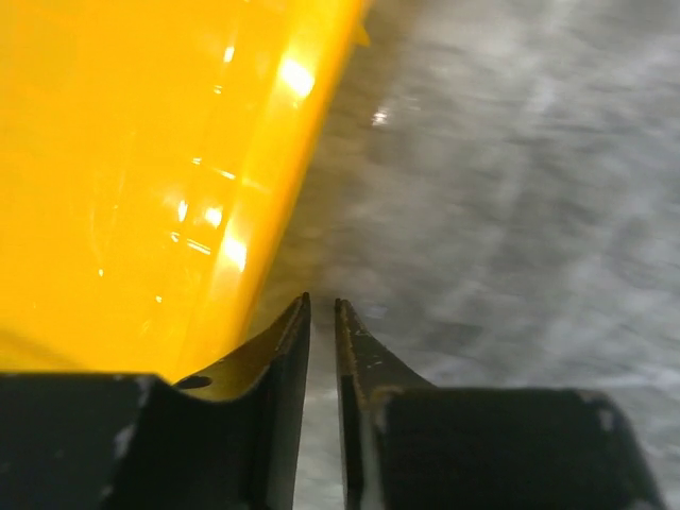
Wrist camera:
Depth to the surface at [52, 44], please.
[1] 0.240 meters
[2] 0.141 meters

[2]

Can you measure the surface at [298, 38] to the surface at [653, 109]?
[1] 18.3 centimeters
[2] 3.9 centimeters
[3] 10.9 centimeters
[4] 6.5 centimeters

[3]

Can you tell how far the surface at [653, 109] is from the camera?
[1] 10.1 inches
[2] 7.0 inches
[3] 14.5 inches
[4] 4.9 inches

[4]

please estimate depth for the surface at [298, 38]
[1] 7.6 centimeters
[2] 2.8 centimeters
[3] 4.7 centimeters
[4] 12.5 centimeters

[4]

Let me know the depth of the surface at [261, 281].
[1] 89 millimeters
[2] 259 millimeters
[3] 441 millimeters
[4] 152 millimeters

[4]

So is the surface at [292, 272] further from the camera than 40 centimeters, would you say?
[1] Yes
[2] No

[2]

